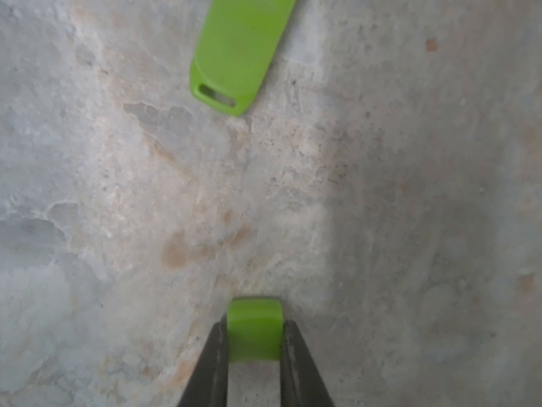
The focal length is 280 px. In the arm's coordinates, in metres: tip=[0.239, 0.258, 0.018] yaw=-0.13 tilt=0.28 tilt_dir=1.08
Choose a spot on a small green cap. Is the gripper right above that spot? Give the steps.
Small green cap: pixel (255, 318)
Spot straight below the gripper: (254, 333)
Gap right in the picture ≈ -0.001 m
Gap up in the picture ≈ 0.010 m
Picture right, in the arm's axes = (cos(yaw), sin(yaw)) = (cos(-0.13), sin(-0.13)) = (0.992, -0.130)
Picture up, in the arm's axes = (-sin(yaw), cos(yaw)) = (0.130, 0.992)
Move = gap right · picture right + gap up · picture up = -0.001 · (0.992, -0.130) + 0.010 · (0.130, 0.992) = (0.000, 0.010) m
New position = tip + move = (0.239, 0.258) + (0.000, 0.010) = (0.239, 0.268) m
Distance to move = √(0.000² + 0.010²) = 0.010 m
Lined up (within 0.02 m)? 0.010 < 0.02, so yes
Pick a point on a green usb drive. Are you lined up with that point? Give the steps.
Green usb drive: pixel (253, 8)
Spot straight below the gripper: (254, 333)
Gap right in the picture ≈ -0.002 m
Gap up in the picture ≈ 0.093 m
Picture right, in the arm's axes = (cos(yaw), sin(yaw)) = (cos(-0.13), sin(-0.13)) = (0.992, -0.130)
Picture up, in the arm's axes = (-sin(yaw), cos(yaw)) = (0.130, 0.992)
Move = gap right · picture right + gap up · picture up = -0.002 · (0.992, -0.130) + 0.093 · (0.130, 0.992) = (0.010, 0.093) m
New position = tip + move = (0.239, 0.258) + (0.010, 0.093) = (0.249, 0.351) m
Distance to move = √(0.010² + 0.093²) = 0.094 m
Lined up (within 0.02 m)? 0.094 ≥ 0.02, so no
